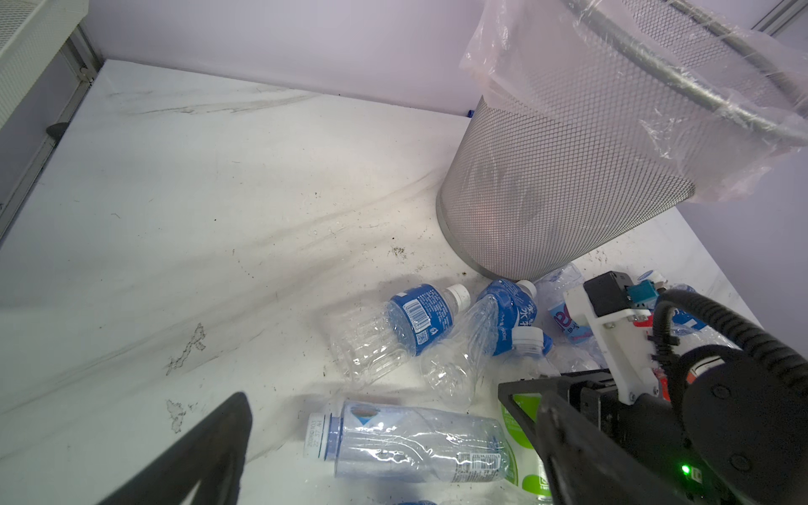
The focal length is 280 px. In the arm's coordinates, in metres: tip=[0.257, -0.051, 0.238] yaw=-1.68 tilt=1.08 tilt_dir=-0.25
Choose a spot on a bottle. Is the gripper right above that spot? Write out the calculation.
Bottle: pixel (408, 444)
Spot straight below the gripper: (340, 438)
Error right in the picture ≈ 0.061 m
Error up in the picture ≈ -0.004 m
Picture right, in the arm's axes = (cos(yaw), sin(yaw)) = (cos(-1.68), sin(-1.68)) = (-0.109, -0.994)
Picture up, in the arm's axes = (-sin(yaw), cos(yaw)) = (0.994, -0.109)
Move = error right · picture right + error up · picture up = 0.061 · (-0.109, -0.994) + (-0.004) · (0.994, -0.109) = (-0.011, -0.060) m
Goal = tip + move = (0.257, -0.051) + (-0.011, -0.060) = (0.246, -0.111) m
Length of the move = √((-0.011)² + (-0.060)²) = 0.061 m
Lined up (within 0.02 m)? 0.061 ≥ 0.02, so no
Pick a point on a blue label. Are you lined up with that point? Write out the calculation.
Blue label: pixel (422, 304)
Spot straight below the gripper: (340, 438)
Error right in the picture ≈ 0.072 m
Error up in the picture ≈ 0.111 m
Picture right, in the arm's axes = (cos(yaw), sin(yaw)) = (cos(-1.68), sin(-1.68)) = (-0.109, -0.994)
Picture up, in the arm's axes = (-sin(yaw), cos(yaw)) = (0.994, -0.109)
Move = error right · picture right + error up · picture up = 0.072 · (-0.109, -0.994) + 0.111 · (0.994, -0.109) = (0.102, -0.084) m
Goal = tip + move = (0.257, -0.051) + (0.102, -0.084) = (0.359, -0.135) m
Length of the move = √(0.102² + (-0.084)²) = 0.132 m
Lined up (within 0.02 m)? 0.132 ≥ 0.02, so no
